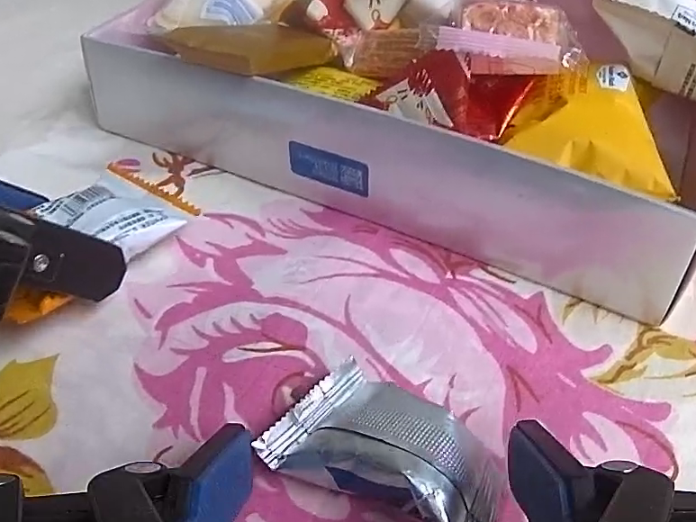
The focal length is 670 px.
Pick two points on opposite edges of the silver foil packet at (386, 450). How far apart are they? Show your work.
Actual span ≈ 5.6 cm
Edge pixels: (290, 405), (498, 502)
Span in the image = √((498 − 290)² + (502 − 405)²) = 230 px
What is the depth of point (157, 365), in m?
0.190
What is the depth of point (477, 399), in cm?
18.6
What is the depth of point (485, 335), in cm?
20.4
